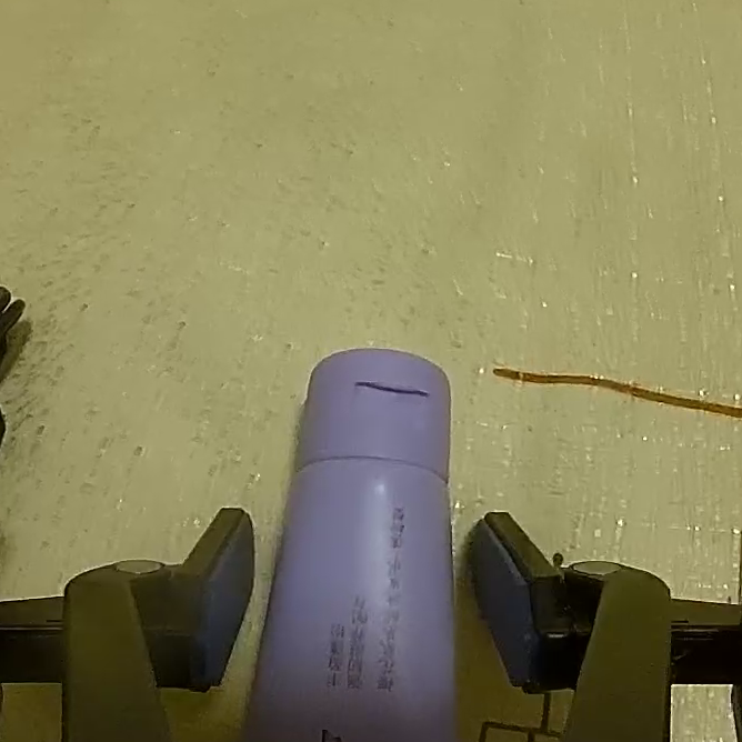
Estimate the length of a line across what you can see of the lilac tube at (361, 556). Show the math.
Actual span ≈ 2.7 cm
Edge pixels: (278, 556), (452, 556)
Apparent span = 452 − 278 = 174 px
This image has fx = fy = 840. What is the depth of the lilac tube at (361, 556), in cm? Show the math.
Depth = focal length × actual span / apparent span = 840 × 2.7 / 174 = 13.0 cm
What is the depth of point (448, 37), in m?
0.26
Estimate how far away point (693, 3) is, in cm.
26.8
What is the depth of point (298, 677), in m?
0.11
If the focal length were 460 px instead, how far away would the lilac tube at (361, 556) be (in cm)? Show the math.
Depth = focal length × actual span / apparent span = 460 × 2.7 / 174 = 7.1 cm
